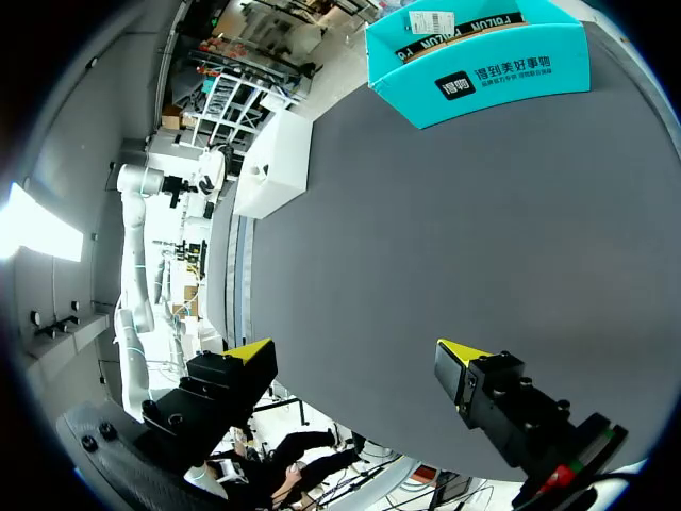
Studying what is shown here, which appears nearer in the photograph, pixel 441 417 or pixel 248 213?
pixel 441 417

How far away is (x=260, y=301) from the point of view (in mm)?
883

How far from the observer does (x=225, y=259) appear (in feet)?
4.872

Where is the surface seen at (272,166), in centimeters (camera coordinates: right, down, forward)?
(-24.9, -28.4, 59.2)

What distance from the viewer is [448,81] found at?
249mm

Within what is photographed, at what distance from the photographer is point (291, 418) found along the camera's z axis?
7.255ft

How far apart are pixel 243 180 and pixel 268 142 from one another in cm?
26.3

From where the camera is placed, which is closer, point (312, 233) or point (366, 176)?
point (366, 176)

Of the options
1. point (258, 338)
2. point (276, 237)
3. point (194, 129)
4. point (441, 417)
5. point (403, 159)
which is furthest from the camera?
point (194, 129)

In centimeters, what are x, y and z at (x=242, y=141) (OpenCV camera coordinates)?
(-270.7, -285.9, 422.6)

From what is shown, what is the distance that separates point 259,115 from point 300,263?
4391 millimetres

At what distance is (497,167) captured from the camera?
0.286m

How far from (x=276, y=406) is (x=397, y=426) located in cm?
184.6

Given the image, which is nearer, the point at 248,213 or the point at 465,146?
the point at 465,146

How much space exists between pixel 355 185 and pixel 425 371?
43.0 cm

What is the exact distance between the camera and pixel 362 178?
503mm

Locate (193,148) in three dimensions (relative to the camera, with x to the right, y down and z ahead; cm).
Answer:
(-368.6, -255.8, 355.3)

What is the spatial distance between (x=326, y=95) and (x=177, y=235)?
3.849 m

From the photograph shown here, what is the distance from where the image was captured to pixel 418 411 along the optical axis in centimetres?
34.4

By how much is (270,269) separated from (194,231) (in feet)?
12.712

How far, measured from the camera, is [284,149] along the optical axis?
0.622 meters

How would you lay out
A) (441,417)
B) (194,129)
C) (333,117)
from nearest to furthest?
(441,417) → (333,117) → (194,129)

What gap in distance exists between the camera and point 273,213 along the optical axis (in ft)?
2.769
